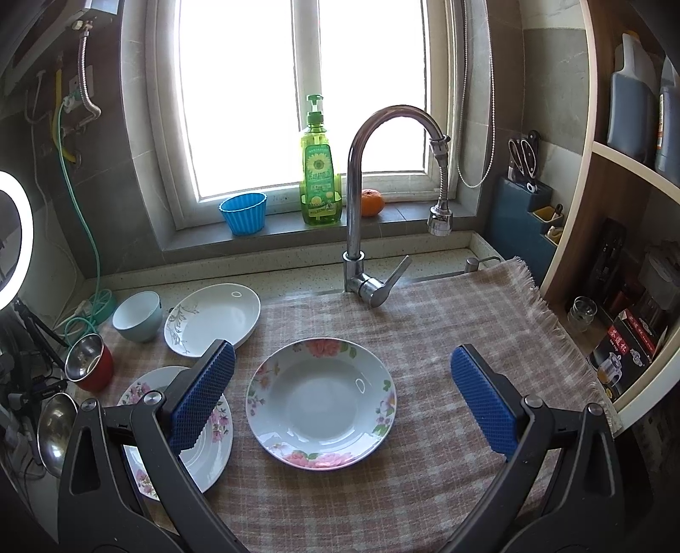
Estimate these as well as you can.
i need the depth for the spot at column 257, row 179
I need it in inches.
24.8 in
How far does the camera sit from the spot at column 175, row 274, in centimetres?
55.6 cm
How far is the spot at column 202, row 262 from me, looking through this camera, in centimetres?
55.5 cm
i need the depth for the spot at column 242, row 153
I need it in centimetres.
58.1 cm
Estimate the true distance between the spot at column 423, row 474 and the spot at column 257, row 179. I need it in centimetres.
69.3 cm
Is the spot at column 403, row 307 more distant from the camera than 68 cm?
no
